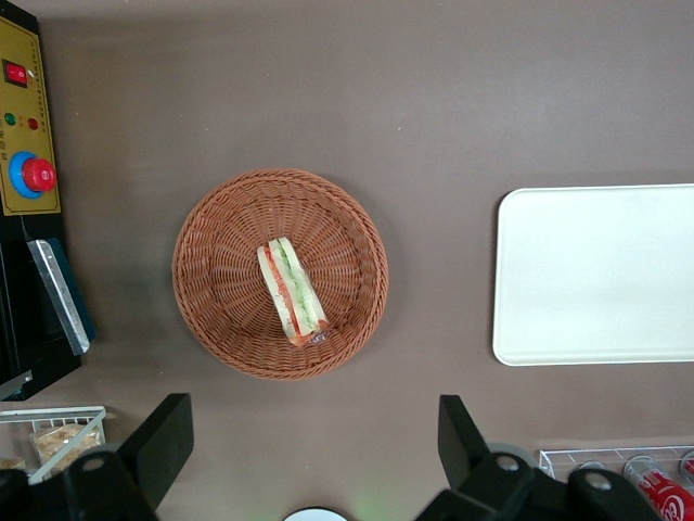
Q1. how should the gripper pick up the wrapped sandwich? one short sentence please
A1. grip it gently by the sides so the bread doesn't get squashed.

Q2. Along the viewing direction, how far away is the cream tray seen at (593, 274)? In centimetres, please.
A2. 61.3 centimetres

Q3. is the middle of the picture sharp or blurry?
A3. pretty sharp

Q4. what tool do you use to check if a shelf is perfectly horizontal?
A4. a spirit level

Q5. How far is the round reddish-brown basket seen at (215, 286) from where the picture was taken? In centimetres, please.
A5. 61.8 centimetres

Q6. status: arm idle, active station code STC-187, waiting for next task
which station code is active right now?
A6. STC-187

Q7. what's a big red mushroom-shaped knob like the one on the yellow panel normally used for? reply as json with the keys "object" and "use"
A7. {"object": "red mushroom-shaped knob", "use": "stopping a machine quickly in an emergency"}

